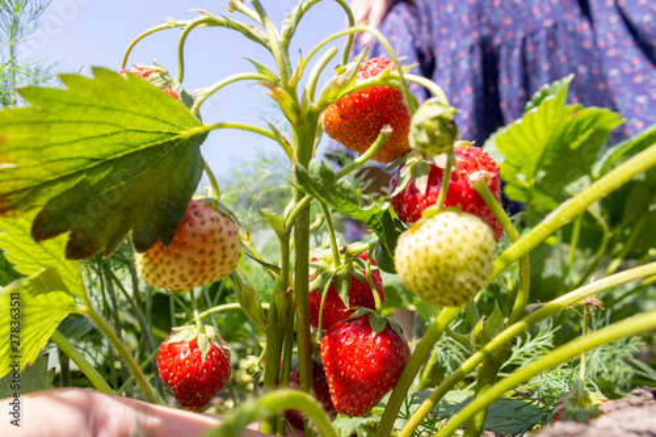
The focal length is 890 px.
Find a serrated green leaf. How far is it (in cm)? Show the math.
Location: (350, 205)
Endpoints: (297, 166), (395, 242)
Size in pixels = √((395 − 297)² + (242 − 166)²) = 124 px
Physical size ≈ 3.6 cm
Depth = focal length × physical size ÷ size in pixels = 890 × 3.6 ÷ 124 = 25.8 cm
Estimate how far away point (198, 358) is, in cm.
31.4
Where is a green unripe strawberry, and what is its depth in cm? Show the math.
Location: (193, 251)
Endpoints: (146, 281), (235, 225)
Size in pixels = √((235 − 146)² + (281 − 225)²) = 105 px
Physical size ≈ 3.0 cm
Depth = focal length × physical size ÷ size in pixels = 890 × 3.0 ÷ 105 = 25.4 cm
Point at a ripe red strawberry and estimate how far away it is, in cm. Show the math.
Location: (457, 187)
Endpoints: (390, 189), (500, 184)
Size in pixels = √((500 − 390)² + (189 − 184)²) = 110 px
Physical size ≈ 3.3 cm
Depth = focal length × physical size ÷ size in pixels = 890 × 3.3 ÷ 110 = 26.7 cm
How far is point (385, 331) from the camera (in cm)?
29.8
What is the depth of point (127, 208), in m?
0.243
